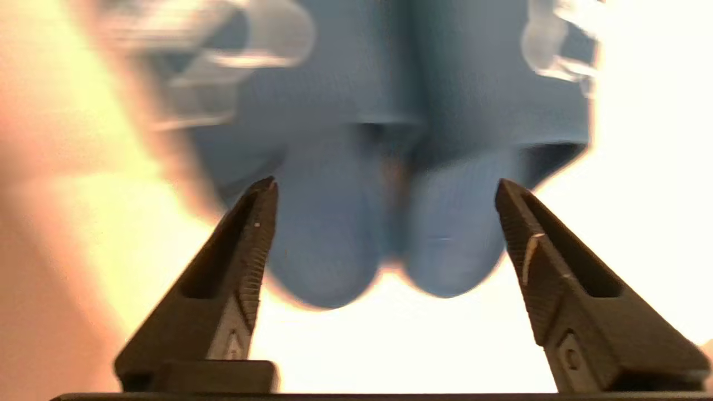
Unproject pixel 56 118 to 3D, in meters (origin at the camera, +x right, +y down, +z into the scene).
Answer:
(-0.170, -0.047, 0.200)

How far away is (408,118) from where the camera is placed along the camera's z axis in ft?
0.672

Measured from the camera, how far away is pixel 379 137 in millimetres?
214

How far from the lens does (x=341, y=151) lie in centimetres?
21.2

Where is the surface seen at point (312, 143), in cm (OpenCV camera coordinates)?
(-2.6, -3.3, 20.4)

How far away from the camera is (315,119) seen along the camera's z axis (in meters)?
0.200

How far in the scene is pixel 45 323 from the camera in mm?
231

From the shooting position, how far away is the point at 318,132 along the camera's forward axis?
203 millimetres

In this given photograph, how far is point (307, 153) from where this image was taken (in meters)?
0.205

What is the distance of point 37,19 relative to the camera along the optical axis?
17.8cm

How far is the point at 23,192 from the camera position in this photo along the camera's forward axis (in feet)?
0.698
